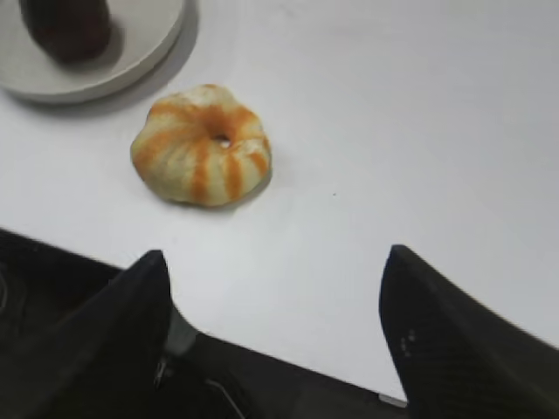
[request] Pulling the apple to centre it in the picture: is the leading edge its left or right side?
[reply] right
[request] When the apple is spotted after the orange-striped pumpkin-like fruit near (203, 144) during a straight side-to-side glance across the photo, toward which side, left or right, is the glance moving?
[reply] left
